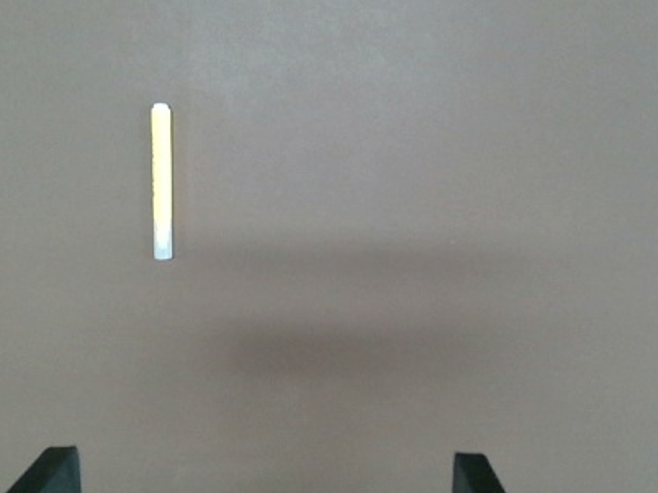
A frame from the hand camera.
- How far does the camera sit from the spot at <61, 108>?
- 531 mm
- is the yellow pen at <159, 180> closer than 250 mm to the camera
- no
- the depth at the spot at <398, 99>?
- 538 mm
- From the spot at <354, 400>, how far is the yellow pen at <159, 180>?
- 263 mm
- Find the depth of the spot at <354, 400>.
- 583 mm
